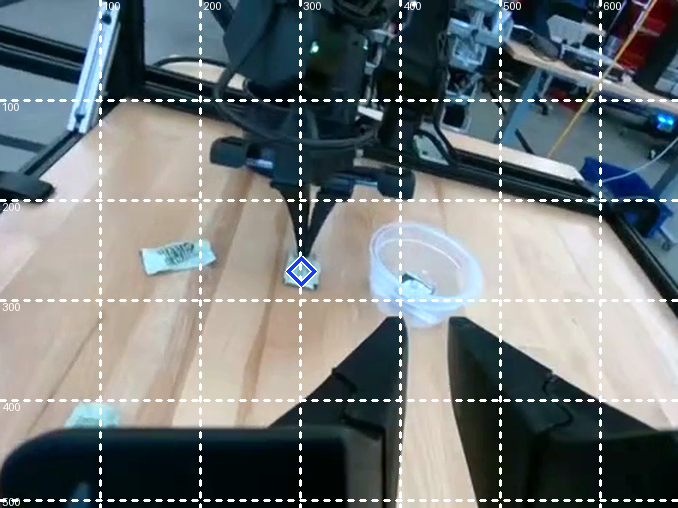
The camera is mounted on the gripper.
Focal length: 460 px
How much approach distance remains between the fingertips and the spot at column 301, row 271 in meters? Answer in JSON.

{"answer_m": 0.296}

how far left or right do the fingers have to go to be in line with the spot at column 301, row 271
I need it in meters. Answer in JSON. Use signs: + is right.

{"right_m": -0.084}

